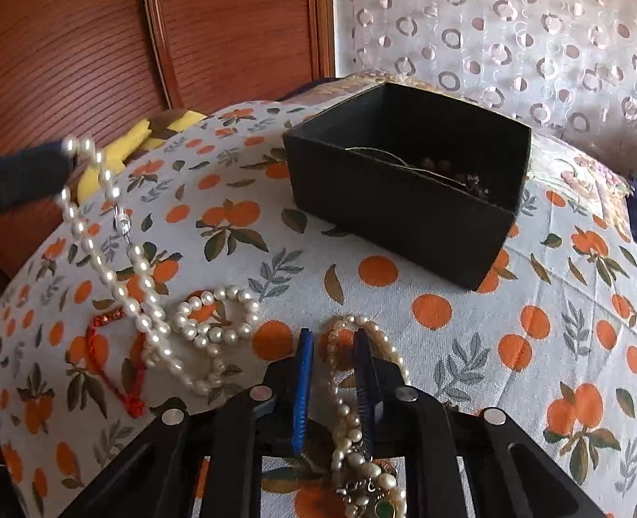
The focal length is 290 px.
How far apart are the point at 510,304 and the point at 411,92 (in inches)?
6.94

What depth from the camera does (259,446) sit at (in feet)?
0.201

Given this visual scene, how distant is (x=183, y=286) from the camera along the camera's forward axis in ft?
0.525

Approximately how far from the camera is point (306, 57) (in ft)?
3.387

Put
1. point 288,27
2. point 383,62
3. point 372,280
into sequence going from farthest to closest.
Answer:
point 383,62
point 288,27
point 372,280

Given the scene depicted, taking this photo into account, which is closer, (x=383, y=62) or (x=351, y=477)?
(x=351, y=477)

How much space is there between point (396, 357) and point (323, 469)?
5.8cm

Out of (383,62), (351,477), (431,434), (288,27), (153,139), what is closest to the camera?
(431,434)

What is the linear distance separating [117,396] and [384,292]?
0.158 meters

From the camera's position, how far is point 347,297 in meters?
0.146

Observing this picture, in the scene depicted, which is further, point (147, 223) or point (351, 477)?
point (147, 223)

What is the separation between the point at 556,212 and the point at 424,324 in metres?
0.164

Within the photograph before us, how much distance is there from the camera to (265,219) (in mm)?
190

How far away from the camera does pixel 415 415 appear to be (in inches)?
2.58

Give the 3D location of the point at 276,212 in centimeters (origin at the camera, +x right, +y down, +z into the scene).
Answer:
(-2.8, -3.2, 19.3)

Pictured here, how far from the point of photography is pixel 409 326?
0.132 metres

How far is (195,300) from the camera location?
0.149 metres

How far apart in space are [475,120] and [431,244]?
12.4 cm

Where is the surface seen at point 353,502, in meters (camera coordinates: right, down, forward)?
(0.012, 0.092, 0.079)

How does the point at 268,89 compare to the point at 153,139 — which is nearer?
the point at 153,139

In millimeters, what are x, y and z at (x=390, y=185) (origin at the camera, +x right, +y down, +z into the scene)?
(33, -34, 128)

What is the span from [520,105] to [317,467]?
209.4cm

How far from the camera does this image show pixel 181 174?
246 mm
